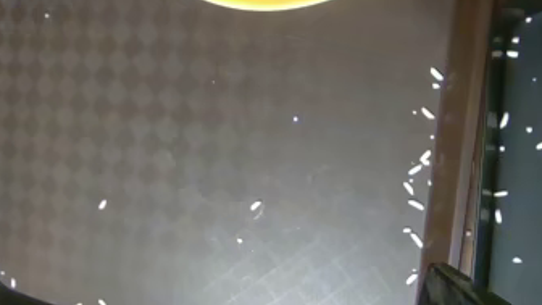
Q: Depth reading at pixel x=95, y=142 in centimeters?
A: 29.9 centimetres.
Q: So how far away from us is pixel x=249, y=213 in this picture in centimeters?
A: 27.6 centimetres.
Q: Estimate the distance from the camera to pixel x=110, y=165. I need it in centimeters.
A: 29.8 centimetres.
